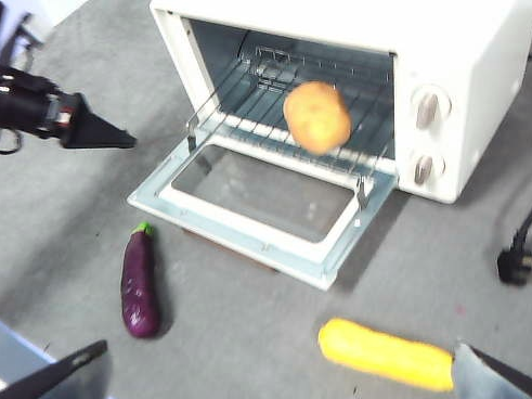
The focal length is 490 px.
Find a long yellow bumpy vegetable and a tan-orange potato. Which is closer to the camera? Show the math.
Long yellow bumpy vegetable: at (385, 355), depth ~ 43.7 cm
Tan-orange potato: at (318, 117), depth ~ 48.4 cm
Compare the depths: 43.7 < 48.4
Closer to the camera: long yellow bumpy vegetable
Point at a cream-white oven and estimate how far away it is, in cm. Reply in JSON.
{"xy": [470, 66], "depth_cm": 38.5}
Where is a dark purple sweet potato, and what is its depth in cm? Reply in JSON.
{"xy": [140, 281], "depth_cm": 53.7}
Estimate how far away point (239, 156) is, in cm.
67.0
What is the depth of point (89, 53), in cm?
88.8
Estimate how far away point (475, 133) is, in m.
0.476
